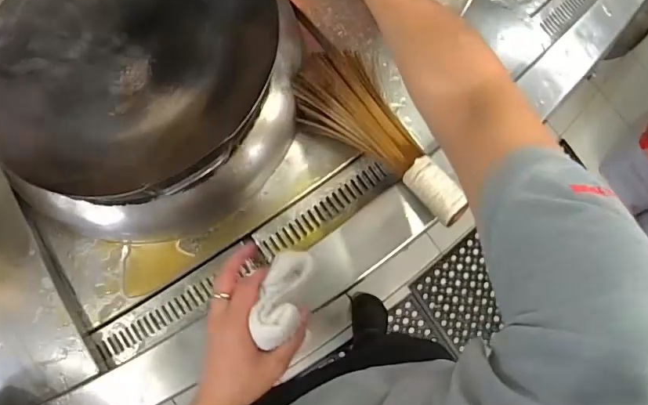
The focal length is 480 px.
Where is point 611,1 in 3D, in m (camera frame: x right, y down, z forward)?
(0.583, -0.337, 0.748)

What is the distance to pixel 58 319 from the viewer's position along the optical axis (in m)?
0.628

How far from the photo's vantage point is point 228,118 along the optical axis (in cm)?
56.1

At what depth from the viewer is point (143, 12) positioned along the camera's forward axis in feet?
2.107

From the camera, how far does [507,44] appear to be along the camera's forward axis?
0.754 metres

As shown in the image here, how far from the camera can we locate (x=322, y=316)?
1452 millimetres

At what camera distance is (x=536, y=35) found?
0.771 metres

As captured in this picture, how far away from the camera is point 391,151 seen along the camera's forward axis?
64.5cm

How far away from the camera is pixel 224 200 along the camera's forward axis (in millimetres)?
731

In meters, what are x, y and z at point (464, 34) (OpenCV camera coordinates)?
(0.124, -0.132, 0.373)

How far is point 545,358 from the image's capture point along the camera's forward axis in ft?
0.658

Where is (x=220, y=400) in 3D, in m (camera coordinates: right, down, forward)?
(-0.081, 0.177, 0.396)
